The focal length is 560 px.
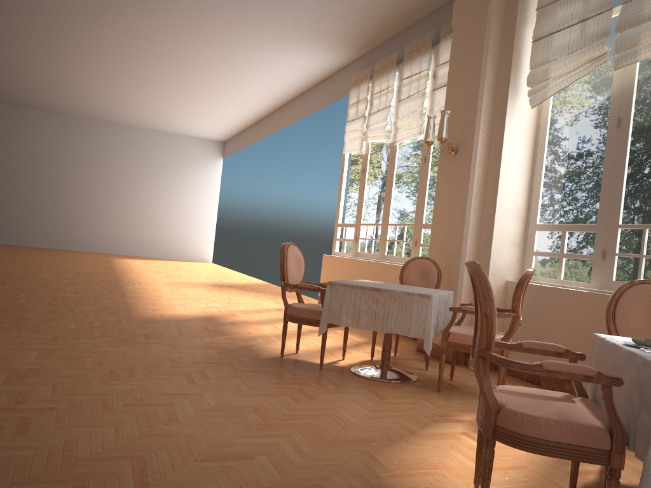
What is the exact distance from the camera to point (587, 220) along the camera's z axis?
173 inches

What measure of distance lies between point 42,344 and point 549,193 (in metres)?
4.19

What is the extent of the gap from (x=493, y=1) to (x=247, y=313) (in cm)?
433

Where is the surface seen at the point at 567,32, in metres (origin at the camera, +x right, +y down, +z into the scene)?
(1.93, -1.75, 4.50)

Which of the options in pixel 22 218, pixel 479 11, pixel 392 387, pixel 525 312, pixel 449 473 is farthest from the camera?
pixel 22 218

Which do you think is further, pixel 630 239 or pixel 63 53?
pixel 63 53

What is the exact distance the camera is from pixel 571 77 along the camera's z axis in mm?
4402

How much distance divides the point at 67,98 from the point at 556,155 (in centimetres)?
1326

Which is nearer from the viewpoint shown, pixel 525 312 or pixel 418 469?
pixel 418 469

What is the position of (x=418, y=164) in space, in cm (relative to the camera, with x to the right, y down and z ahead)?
(113, -104, 684)

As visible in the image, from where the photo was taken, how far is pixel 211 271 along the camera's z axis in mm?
14149

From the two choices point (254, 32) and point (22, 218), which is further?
point (22, 218)

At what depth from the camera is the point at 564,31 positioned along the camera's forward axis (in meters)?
4.53

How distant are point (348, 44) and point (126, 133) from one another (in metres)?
11.0

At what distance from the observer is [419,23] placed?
7325mm

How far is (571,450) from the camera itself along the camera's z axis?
1.85m

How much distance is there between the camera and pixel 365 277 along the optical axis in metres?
7.50

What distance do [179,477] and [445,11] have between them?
6.29m

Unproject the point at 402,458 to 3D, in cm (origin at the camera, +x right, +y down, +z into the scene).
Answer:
(35, 95, 257)

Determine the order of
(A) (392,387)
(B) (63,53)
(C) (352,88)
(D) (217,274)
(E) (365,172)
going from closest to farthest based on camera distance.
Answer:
(A) (392,387), (E) (365,172), (C) (352,88), (B) (63,53), (D) (217,274)

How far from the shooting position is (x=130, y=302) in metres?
6.80

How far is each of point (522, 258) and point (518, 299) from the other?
133 centimetres

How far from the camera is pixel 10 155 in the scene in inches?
640
